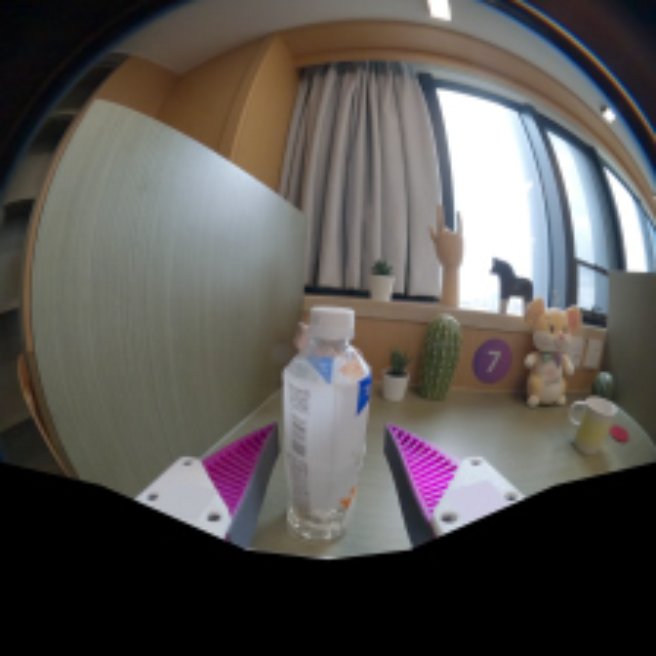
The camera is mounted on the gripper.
Q: I'd like to know which is nearer the camera: the spot at pixel (311, 124) or the spot at pixel (467, 203).
A: spot at pixel (311, 124)
Q: Tell me how far into the scene the spot at pixel (329, 209) sits, measured from the camera. Use centimeters. Round it. Number only.
A: 80
Q: Is the spot at pixel (434, 317) nearer the camera than the spot at pixel (367, 475) is? Answer yes or no.
A: no
Q: how far is the spot at pixel (265, 270) from the spot at pixel (311, 124) in real life
Use centimeters. Round it. Number only.
A: 88
Q: Measure the straight-line distance from the spot at pixel (522, 429) to the spot at pixel (329, 209). Use centimeters. Round it. Number only.
A: 83
Q: Would the spot at pixel (522, 429) be more than 70 centimeters from the camera in this shot? Answer yes or no.
A: no
Q: Distance, the spot at pixel (367, 475) to the spot at pixel (467, 203)? Use centimeters. Round it. Number only.
A: 127
